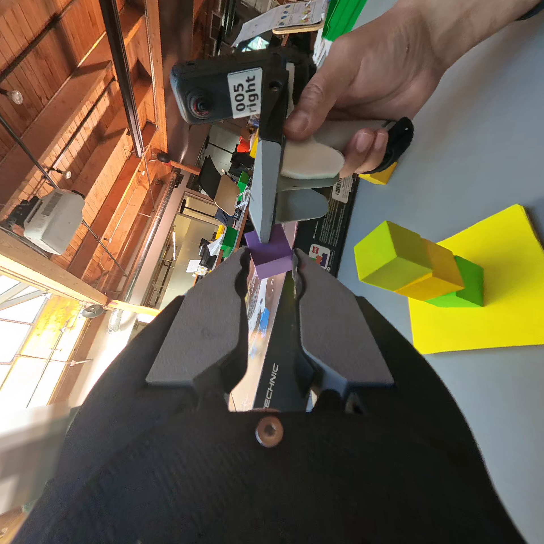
Input: How far apart, point to point, are the purple cube located at <269, 258> and the bench located at <459, 152>? Round it.
Output: ~19 cm
Input: Which lies at the greater depth: the bench located at <459, 152> or the purple cube located at <269, 258>?
Output: The bench
Input: So how far away from us is the spot at pixel <444, 230> in this picture? Round it.
Output: ~18 cm
Input: Which one is deeper in the image, the spot at pixel <543, 510> or the spot at pixel <56, 218>?
Output: The spot at pixel <56, 218>
Input: Estimate, in the real 3D scene, the distance from the spot at pixel <123, 77> to the spot at pixel <536, 31>. Round it.
Output: ~516 cm
Input: Tell me the distance from the viewpoint to the spot at pixel <536, 31>. Round it.
Output: ~16 cm
Input: Which one is less deep in the scene, the spot at pixel <123, 77> or the spot at pixel <538, 68>?
Output: The spot at pixel <538, 68>
